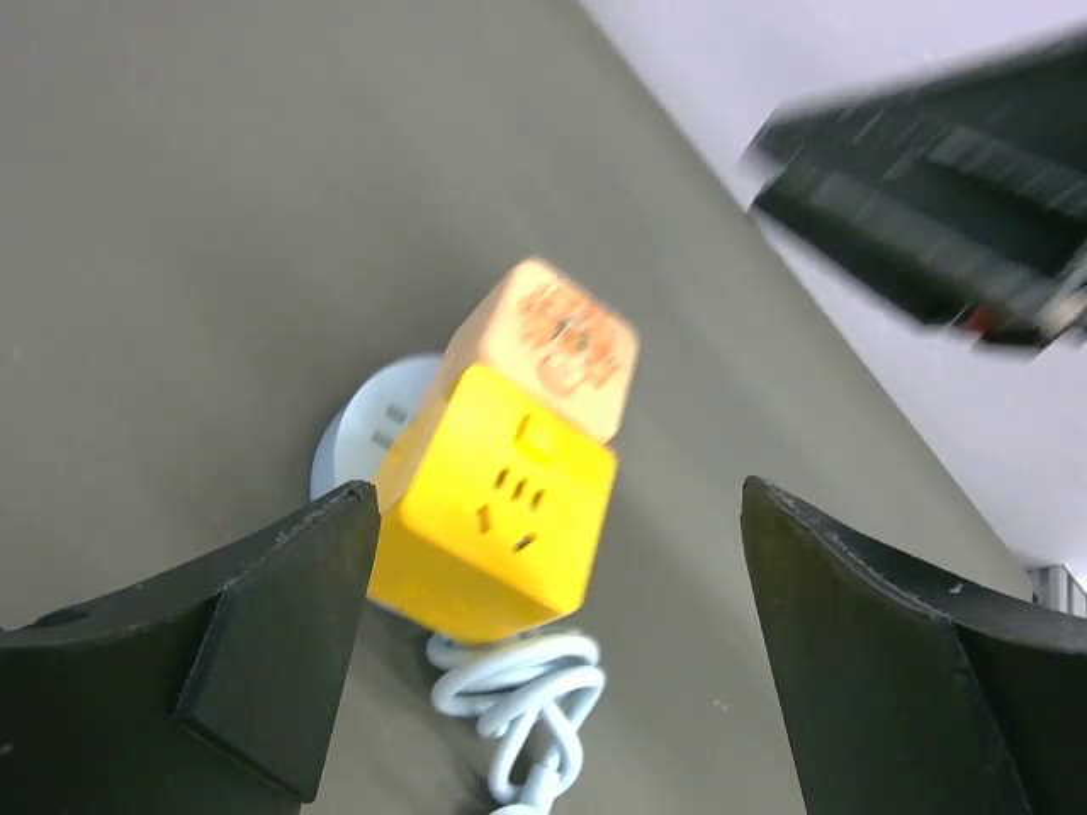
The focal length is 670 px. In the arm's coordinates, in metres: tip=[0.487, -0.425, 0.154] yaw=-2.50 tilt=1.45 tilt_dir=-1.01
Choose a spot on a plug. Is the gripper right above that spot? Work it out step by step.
Plug: at (493, 484)
Going straight down, the gripper lands at: (476, 545)
Gap right in the image ≈ 0.003 m
Gap up in the image ≈ 0.018 m
Image right, in the arm's axes = (cos(yaw), sin(yaw)) = (cos(-2.50), sin(-2.50)) = (-0.801, -0.598)
Image up, in the arm's axes = (-sin(yaw), cos(yaw)) = (0.598, -0.801)
Move = gap right × image right + gap up × image up = 0.003 × (-0.801, -0.598) + 0.018 × (0.598, -0.801) = (0.008, -0.016) m
Goal = tip + move = (0.487, -0.425) + (0.008, -0.016) = (0.495, -0.441) m
Distance to move = √(0.008² + (-0.016)²) = 0.018 m
Lined up (within 0.02 m)? 0.018 < 0.02, so yes
